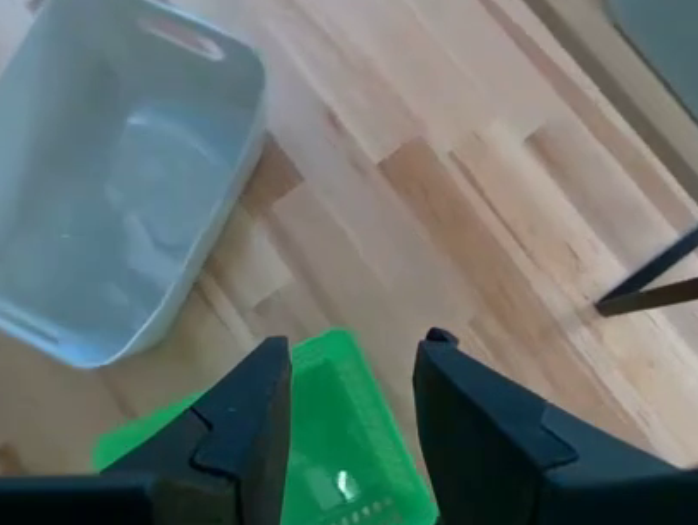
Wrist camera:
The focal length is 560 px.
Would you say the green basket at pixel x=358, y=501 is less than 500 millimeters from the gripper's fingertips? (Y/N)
Y
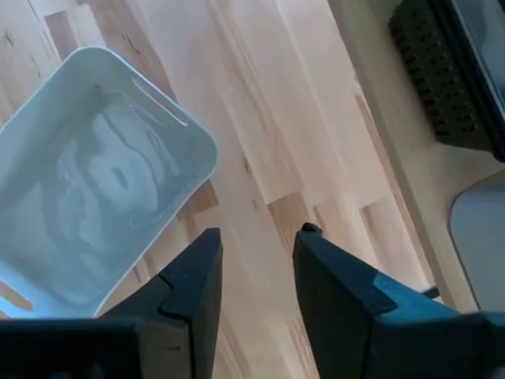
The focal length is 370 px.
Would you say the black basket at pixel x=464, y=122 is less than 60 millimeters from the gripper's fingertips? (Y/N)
N
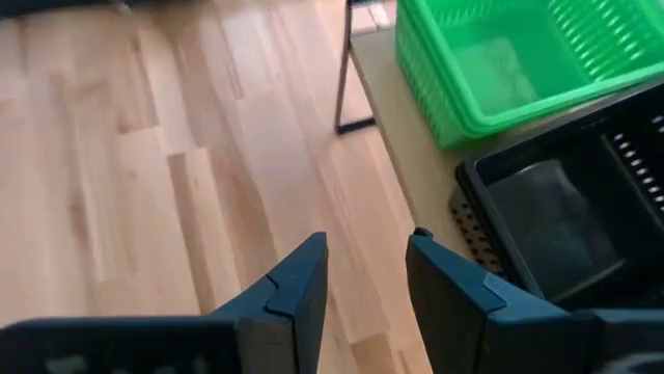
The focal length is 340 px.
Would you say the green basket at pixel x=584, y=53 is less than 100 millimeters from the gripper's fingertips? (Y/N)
N
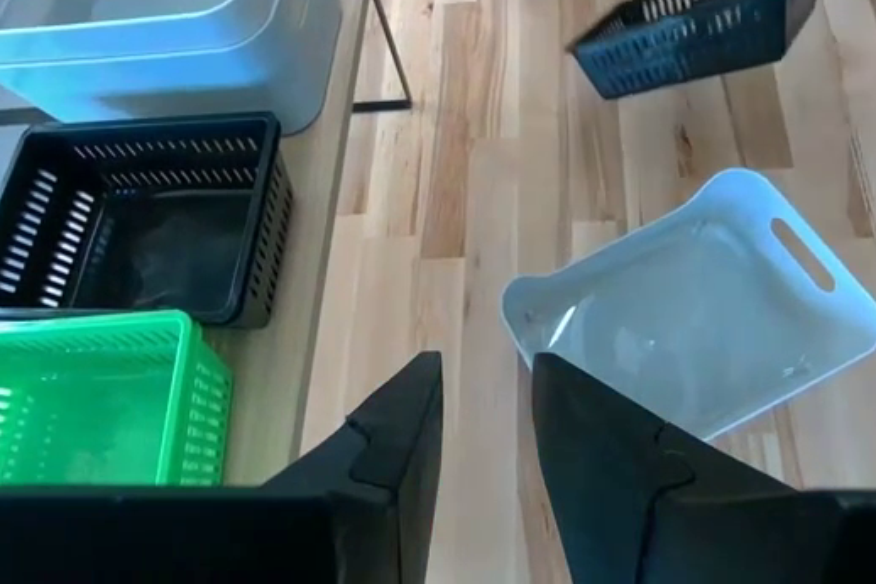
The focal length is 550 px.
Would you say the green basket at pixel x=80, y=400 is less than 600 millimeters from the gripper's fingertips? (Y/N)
Y
